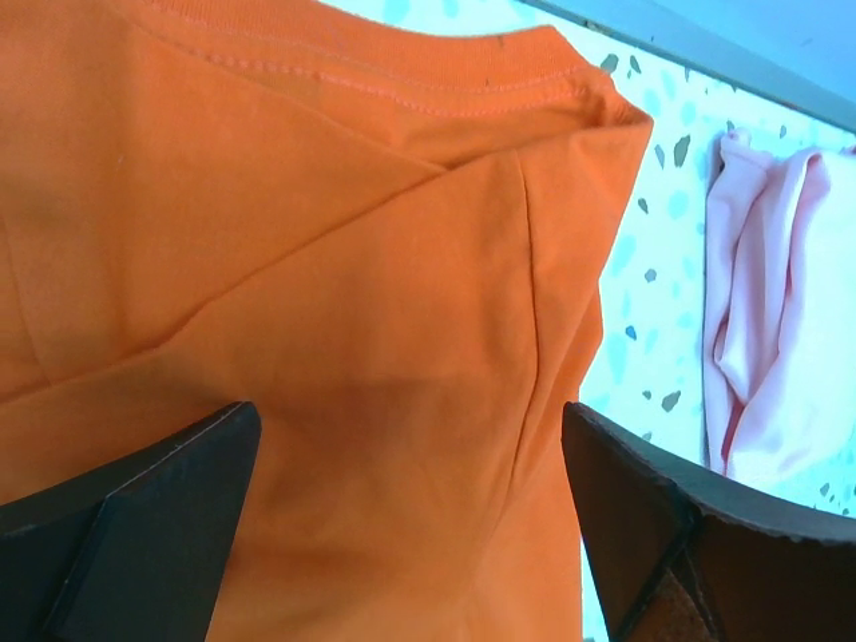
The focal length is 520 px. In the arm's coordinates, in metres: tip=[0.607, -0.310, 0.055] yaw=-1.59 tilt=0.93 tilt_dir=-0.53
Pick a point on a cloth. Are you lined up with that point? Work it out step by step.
Cloth: at (780, 308)
Where the gripper would land if lowered straight down: (379, 400)
Offset right in the image ≈ 0.230 m
Offset up in the image ≈ 0.026 m
Image right, in the arm's axes = (cos(yaw), sin(yaw)) = (cos(-1.59), sin(-1.59)) = (-0.019, -1.000)
Image up, in the arm's axes = (-sin(yaw), cos(yaw)) = (1.000, -0.019)
Move = offset right × image right + offset up × image up = 0.230 × (-0.019, -1.000) + 0.026 × (1.000, -0.019) = (0.022, -0.230) m
Target = tip + move = (0.607, -0.310) + (0.022, -0.230) = (0.629, -0.540) m
Distance to move = √(0.022² + (-0.230)²) = 0.231 m
Lined up (within 0.02 m)? 0.231 ≥ 0.02, so no
